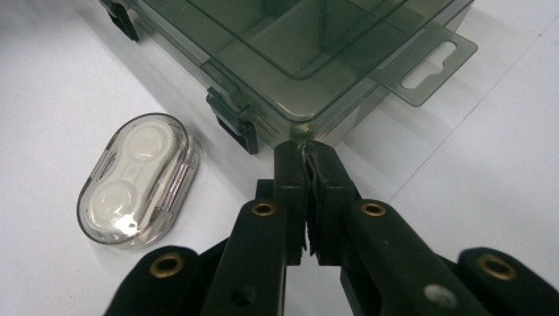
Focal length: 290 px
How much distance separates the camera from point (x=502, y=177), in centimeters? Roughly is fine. 13
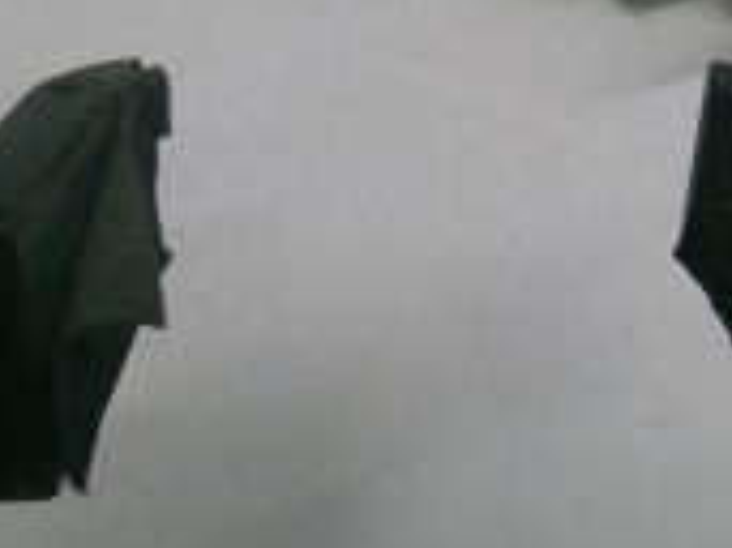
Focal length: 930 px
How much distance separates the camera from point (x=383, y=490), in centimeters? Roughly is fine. 14
